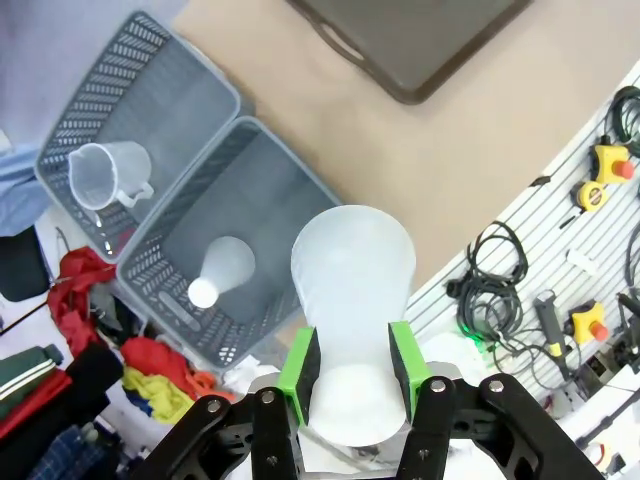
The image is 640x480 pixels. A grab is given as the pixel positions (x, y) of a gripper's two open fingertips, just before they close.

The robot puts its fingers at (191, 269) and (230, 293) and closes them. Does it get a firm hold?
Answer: Yes

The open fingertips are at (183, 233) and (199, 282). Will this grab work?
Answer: No

